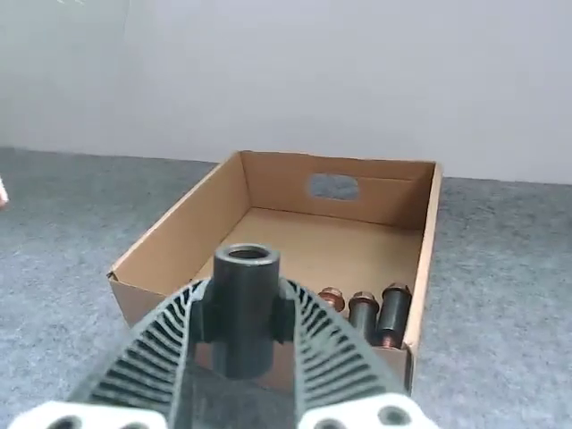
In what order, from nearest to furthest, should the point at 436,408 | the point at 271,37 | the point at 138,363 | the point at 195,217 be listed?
1. the point at 138,363
2. the point at 436,408
3. the point at 195,217
4. the point at 271,37

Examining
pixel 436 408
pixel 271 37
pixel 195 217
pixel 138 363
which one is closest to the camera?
pixel 138 363

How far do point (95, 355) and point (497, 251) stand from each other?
0.987 ft

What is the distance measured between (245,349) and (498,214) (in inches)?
11.95

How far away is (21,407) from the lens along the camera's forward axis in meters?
0.253

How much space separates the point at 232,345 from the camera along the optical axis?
0.372 feet

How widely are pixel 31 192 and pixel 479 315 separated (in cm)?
52.7

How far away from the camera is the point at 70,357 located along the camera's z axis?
0.282 meters

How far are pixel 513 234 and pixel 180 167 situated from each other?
37.6cm

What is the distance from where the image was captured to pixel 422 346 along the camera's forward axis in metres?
0.249

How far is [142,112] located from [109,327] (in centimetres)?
30.2

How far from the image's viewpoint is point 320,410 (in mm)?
75

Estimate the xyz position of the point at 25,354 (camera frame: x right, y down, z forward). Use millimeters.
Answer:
(-182, 106, 291)

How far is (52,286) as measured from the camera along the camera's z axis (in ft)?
1.159

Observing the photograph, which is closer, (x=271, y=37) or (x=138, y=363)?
(x=138, y=363)

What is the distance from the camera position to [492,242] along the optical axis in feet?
1.042

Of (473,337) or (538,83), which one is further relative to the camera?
(538,83)

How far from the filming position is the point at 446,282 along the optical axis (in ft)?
0.950

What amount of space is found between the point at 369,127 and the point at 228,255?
33.3 centimetres

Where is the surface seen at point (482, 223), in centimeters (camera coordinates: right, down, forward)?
(16.8, 1.5, 33.9)

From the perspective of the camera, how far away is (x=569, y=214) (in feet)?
1.087

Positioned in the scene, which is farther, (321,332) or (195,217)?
(195,217)

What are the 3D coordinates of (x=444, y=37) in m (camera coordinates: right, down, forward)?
(0.142, -0.146, 0.353)
